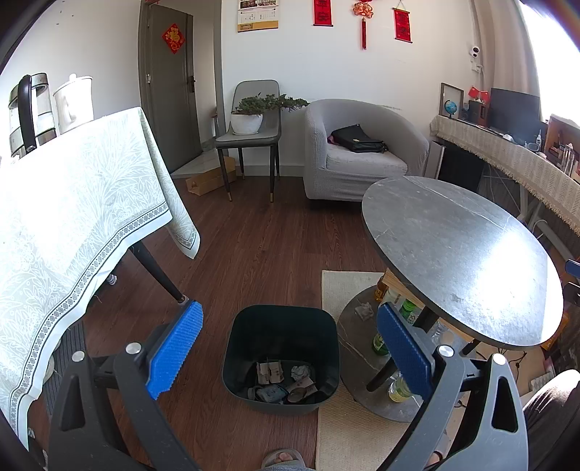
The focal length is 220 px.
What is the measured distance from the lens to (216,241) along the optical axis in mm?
1145

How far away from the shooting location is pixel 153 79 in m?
1.47

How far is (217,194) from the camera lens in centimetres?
161.1

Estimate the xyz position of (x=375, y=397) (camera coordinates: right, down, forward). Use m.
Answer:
(0.215, 0.386, 0.413)

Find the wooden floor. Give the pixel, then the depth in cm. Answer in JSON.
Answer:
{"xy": [254, 246], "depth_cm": 110.4}

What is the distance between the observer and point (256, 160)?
1.80 meters

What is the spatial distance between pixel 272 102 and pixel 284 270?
1099 mm

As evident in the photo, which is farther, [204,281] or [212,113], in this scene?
[212,113]

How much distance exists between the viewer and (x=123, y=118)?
1.011ft

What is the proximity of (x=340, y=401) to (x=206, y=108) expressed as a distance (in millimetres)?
3088

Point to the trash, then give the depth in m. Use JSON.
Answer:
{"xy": [275, 394], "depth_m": 0.509}

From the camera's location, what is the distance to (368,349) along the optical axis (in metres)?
0.53

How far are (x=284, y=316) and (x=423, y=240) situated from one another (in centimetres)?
35.0

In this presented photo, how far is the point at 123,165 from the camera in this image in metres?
0.34

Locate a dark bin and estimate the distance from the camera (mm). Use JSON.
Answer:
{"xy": [232, 348], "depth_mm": 422}

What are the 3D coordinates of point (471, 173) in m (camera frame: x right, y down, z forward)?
(1.474, -0.535, 1.281)

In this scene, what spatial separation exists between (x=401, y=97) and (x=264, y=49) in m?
1.12

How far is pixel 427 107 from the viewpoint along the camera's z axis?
1.31m

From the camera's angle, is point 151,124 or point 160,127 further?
point 160,127

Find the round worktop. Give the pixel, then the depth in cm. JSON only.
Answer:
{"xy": [453, 254], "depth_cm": 25.5}

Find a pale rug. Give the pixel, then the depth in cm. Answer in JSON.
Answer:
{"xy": [344, 290], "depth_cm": 87.1}

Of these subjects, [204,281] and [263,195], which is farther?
[263,195]
